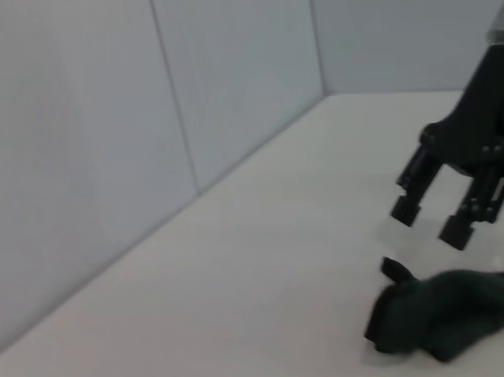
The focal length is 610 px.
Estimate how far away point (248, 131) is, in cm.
82.1
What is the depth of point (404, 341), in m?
0.40
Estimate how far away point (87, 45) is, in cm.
57.0
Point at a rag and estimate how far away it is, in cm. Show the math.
Position in the image: (459, 310)
Edge pixels: (453, 359), (461, 270)
Span in the image = √((461 − 453)² + (359 − 270)²) = 89 px
True span ≈ 5.9 cm
Depth = focal length × true span / span in the image = 610 × 5.9 / 89 = 40.4 cm
